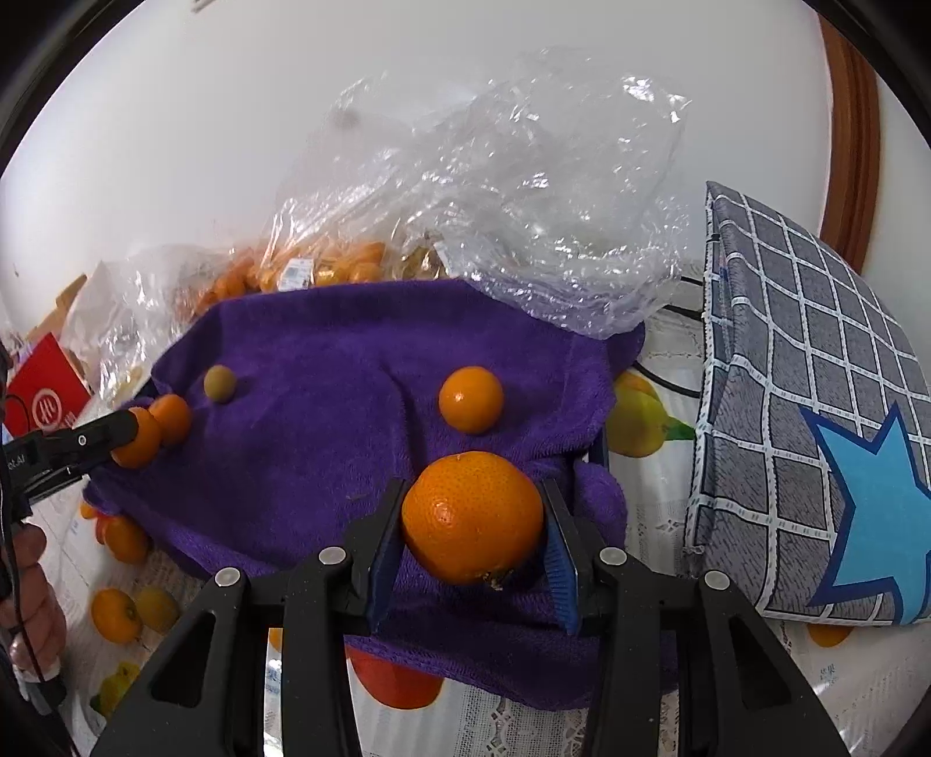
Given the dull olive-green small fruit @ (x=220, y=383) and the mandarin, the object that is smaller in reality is the dull olive-green small fruit.
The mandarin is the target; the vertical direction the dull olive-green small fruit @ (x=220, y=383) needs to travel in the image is down.
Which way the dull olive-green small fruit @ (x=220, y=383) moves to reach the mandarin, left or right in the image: right.
